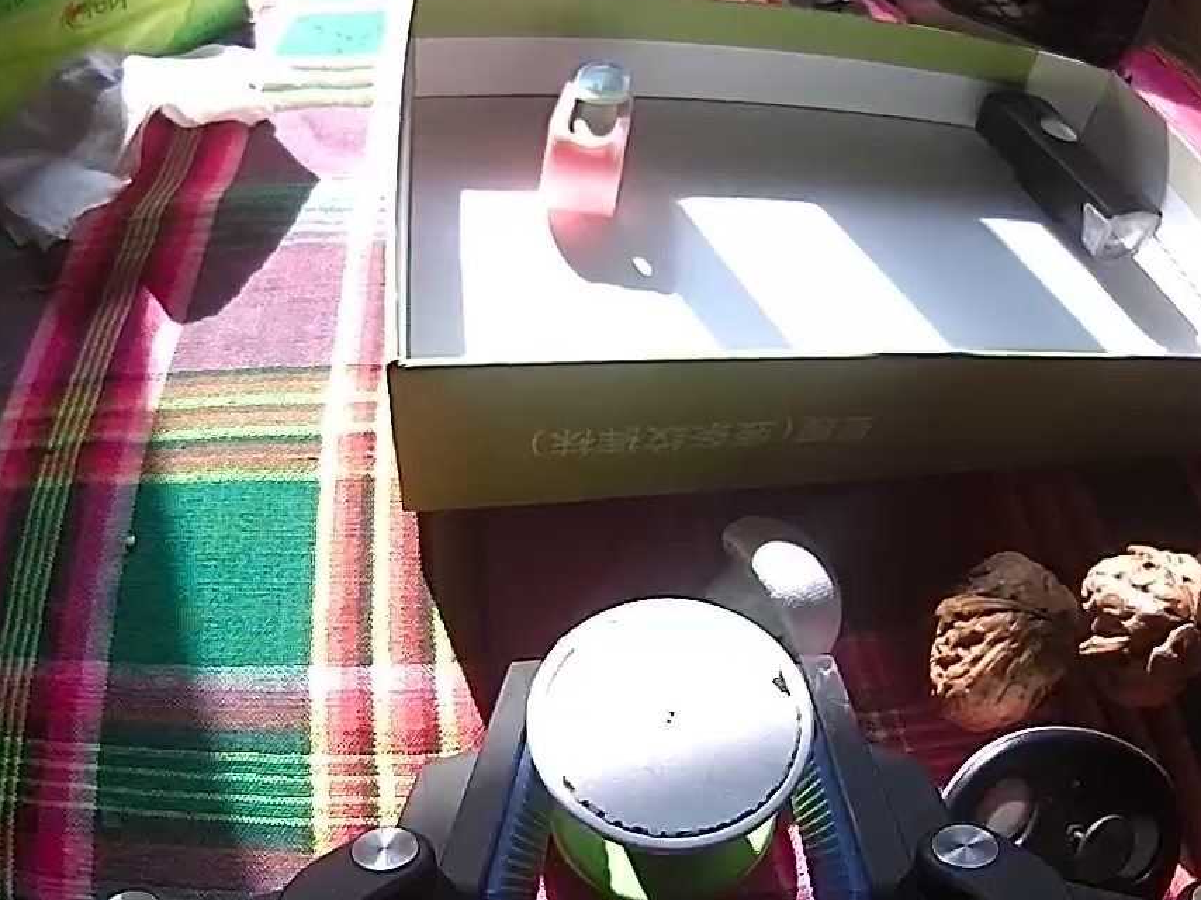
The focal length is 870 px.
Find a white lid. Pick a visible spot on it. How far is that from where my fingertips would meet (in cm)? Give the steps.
Where the fingertips would meet: at (666, 687), depth ≈ 13.1 cm
White lid: at (667, 744), depth ≈ 9.9 cm
Forward = object depth − fingertip depth = 9.9 − 13.1 = -3.2 cm
Right of the fingertips ≈ 0.0 cm
Down from the fingertips ≈ -0.1 cm
Distance = √(forward² + right² + down²) = √((-3.2)² + 0.0² + (-0.1)²) = 3.2 cm
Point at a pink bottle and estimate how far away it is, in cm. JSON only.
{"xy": [589, 168], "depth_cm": 19.1}
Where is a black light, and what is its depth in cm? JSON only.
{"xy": [1058, 175], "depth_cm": 23.5}
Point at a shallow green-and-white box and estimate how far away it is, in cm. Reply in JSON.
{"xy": [812, 428], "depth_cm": 14.8}
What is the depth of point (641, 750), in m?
0.098
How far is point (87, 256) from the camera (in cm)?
17.3
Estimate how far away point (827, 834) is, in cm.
8.6
